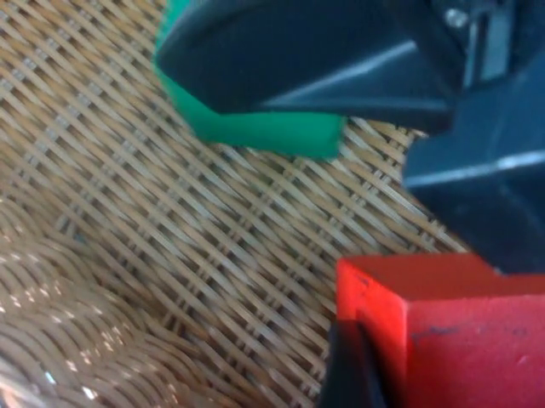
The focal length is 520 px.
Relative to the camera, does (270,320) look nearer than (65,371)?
No

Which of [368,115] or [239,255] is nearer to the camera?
[368,115]

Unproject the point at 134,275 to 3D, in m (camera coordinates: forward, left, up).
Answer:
(0.168, 0.046, -0.020)

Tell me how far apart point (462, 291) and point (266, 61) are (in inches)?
2.18

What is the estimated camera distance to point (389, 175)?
0.17 meters

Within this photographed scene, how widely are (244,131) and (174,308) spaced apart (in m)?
0.06

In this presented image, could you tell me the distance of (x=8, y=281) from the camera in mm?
139

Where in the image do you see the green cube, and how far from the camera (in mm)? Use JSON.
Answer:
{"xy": [265, 131], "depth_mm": 146}

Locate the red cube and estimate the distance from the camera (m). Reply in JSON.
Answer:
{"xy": [460, 332], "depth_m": 0.090}

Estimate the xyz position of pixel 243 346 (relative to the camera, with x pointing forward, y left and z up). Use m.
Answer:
(0.162, 0.010, -0.041)

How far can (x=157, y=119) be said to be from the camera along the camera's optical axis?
182 millimetres

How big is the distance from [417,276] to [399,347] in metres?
0.02

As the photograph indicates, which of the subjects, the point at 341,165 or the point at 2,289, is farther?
the point at 341,165

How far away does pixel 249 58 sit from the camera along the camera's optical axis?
0.322 ft

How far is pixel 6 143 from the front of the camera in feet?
0.60

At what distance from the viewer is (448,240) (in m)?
0.17

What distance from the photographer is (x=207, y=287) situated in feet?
0.54

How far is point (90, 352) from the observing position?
5.28 inches

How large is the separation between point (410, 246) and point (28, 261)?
11.5 centimetres
